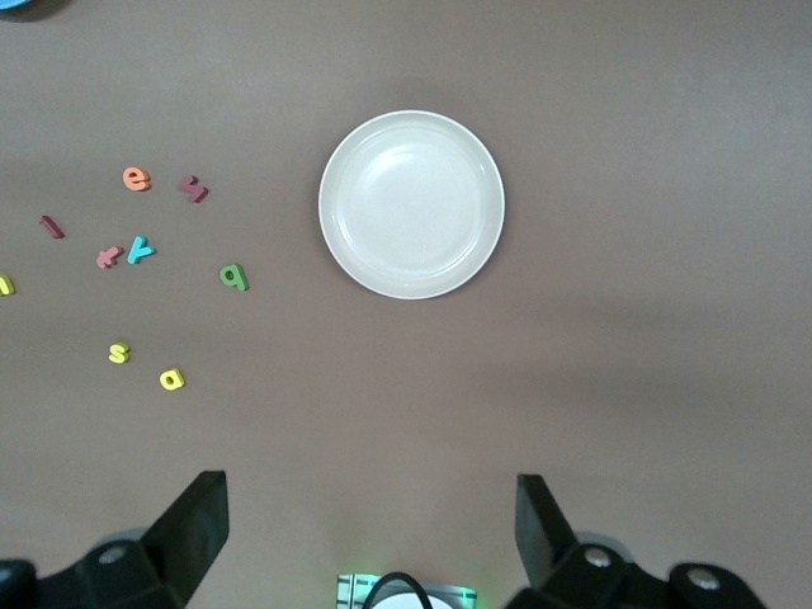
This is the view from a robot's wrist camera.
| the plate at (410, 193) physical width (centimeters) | 19.8 |
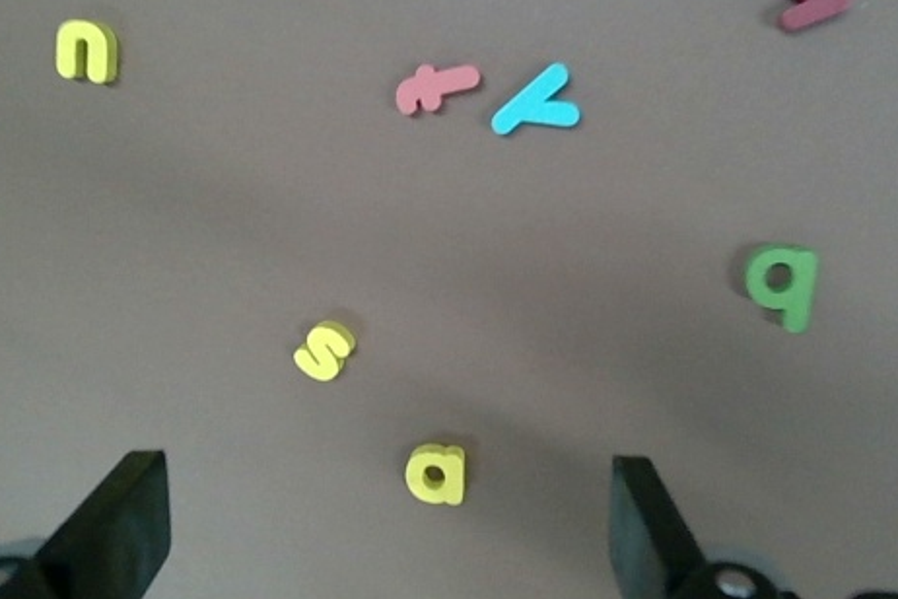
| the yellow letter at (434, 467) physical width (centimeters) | 2.5 |
